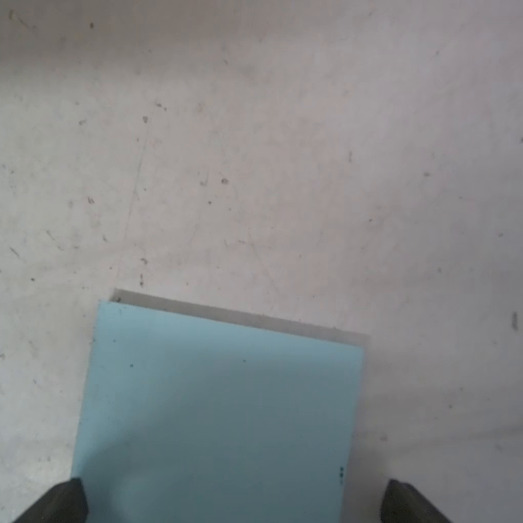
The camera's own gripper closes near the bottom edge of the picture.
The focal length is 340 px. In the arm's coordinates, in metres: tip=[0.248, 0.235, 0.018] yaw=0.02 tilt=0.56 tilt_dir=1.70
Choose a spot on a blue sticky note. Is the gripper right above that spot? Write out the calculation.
Blue sticky note: pixel (217, 420)
Going straight down, the gripper lands at: (235, 498)
Gap right in the picture: about -0.005 m
Gap up in the picture: about 0.020 m
Picture right, in the arm's axes = (cos(yaw), sin(yaw)) = (cos(0.02), sin(0.02)) = (1.000, 0.020)
Picture up, in the arm's axes = (-sin(yaw), cos(yaw)) = (-0.020, 1.000)
Move = gap right * picture right + gap up * picture up = -0.005 * (1.000, 0.020) + 0.020 * (-0.020, 1.000) = (-0.005, 0.020) m
Goal = tip + move = (0.248, 0.235) + (-0.005, 0.020) = (0.243, 0.255) m
Length of the move = sqrt((-0.005)^2 + 0.020^2) = 0.021 m
Lined up (within 0.02 m)? 0.021 >= 0.02, so no
